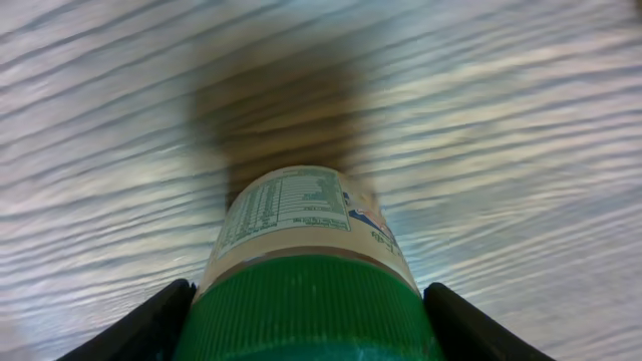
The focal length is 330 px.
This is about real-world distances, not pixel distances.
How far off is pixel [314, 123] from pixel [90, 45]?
8.1 centimeters

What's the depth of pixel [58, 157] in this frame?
12.4 centimeters

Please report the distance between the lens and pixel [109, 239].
13.9 centimeters

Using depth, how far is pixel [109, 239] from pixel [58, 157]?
3.9 centimeters

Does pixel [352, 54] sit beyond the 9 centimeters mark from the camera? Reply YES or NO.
YES

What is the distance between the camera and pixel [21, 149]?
12.2 centimeters

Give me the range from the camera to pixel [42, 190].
12.8 centimeters

